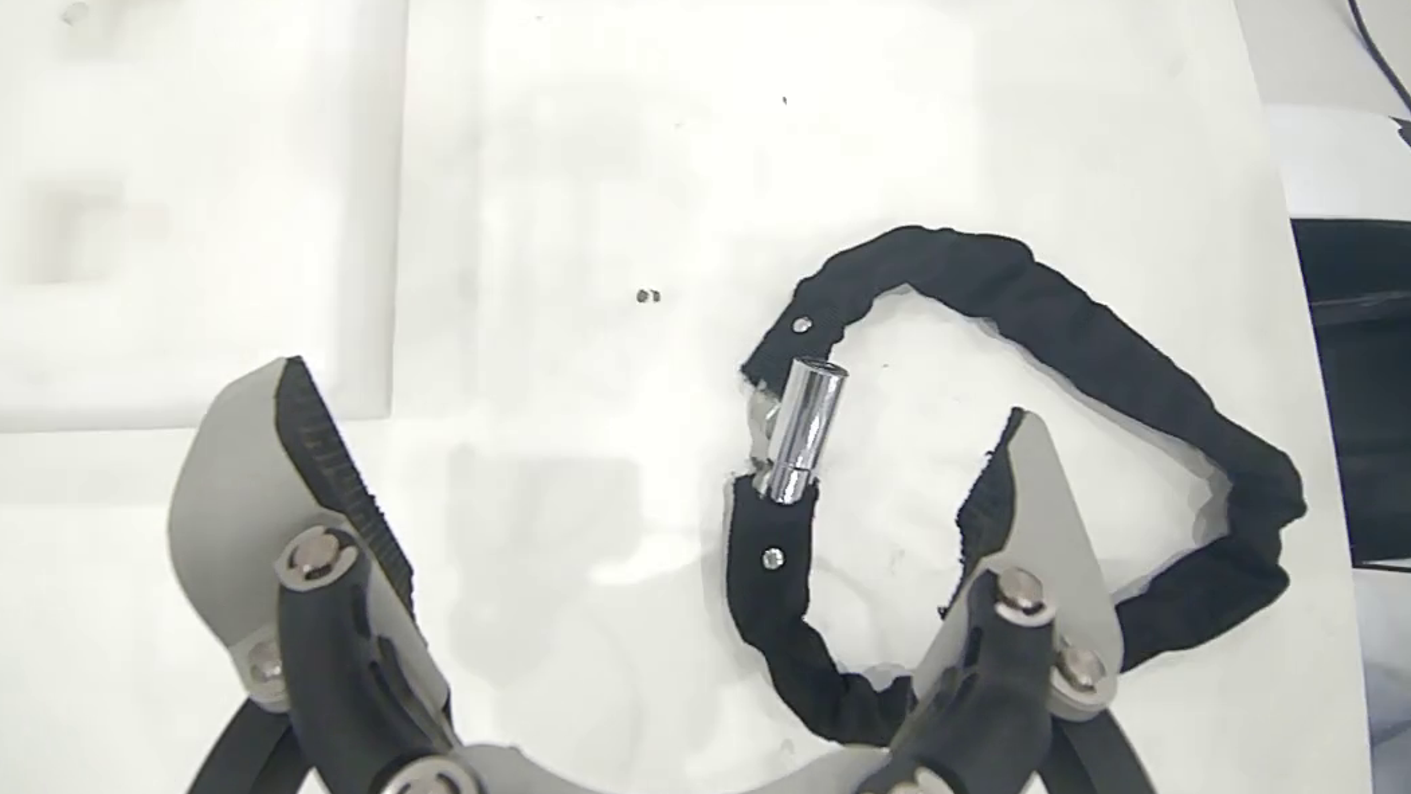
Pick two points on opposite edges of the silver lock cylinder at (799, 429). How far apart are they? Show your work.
Real span: about 4.9 cm
Edges: (777, 501), (822, 360)
Apparent span = sqrt((822 - 777)^2 + (501 - 360)^2) = 148 px
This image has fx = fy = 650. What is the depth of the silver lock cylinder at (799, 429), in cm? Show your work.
Distance from the camera = focal length * real span / apparent span = 650 * 4.9 / 148 = 21.5 cm
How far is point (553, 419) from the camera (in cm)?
24.3
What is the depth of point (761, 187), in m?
0.265
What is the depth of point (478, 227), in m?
0.256
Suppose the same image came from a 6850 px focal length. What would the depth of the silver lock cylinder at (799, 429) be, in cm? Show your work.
Distance from the camera = focal length * real span / apparent span = 6850 * 4.9 / 148 = 226.8 cm
